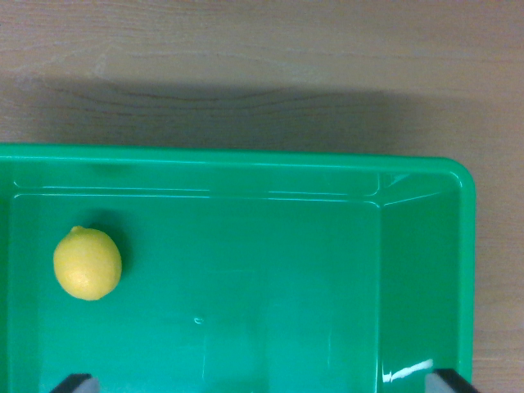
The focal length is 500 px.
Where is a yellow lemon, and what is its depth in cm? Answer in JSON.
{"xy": [87, 263], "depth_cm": 41.2}
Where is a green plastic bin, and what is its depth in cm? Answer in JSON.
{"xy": [421, 245], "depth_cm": 40.6}
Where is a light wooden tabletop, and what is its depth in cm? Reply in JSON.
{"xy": [262, 65], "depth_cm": 47.4}
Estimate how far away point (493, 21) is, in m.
0.488
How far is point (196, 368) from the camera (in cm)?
46.8
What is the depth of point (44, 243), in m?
0.461
